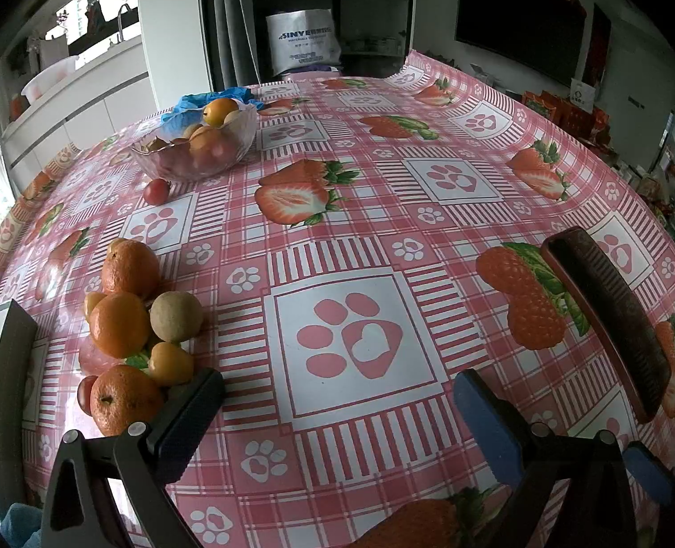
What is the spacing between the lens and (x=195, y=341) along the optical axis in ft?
0.400

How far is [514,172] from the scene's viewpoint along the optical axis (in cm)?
23.5

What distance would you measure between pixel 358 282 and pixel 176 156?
0.584 feet

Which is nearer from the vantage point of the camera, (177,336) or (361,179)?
(177,336)

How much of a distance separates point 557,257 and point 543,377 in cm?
9.0

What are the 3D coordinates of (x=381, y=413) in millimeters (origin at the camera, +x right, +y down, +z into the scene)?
(18, 57, 101)

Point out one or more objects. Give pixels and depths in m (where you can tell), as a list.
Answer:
- brownish round fruit [175,315]: 0.108 m
- small red fruit [156,191]: 0.189 m
- glass bowl [197,142]

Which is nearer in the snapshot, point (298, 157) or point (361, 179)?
point (361, 179)

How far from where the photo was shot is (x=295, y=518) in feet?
0.240

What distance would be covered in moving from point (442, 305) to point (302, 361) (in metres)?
0.076

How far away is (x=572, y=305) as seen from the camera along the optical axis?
0.439ft

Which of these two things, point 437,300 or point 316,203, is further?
point 316,203

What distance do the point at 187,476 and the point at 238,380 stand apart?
53mm

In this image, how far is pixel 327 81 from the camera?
17.66 inches

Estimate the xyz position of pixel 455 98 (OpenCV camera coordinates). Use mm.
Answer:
(187, -284, 345)

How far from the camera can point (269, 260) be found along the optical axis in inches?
6.07

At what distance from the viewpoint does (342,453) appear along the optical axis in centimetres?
9.1

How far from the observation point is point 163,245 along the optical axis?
16.6 cm
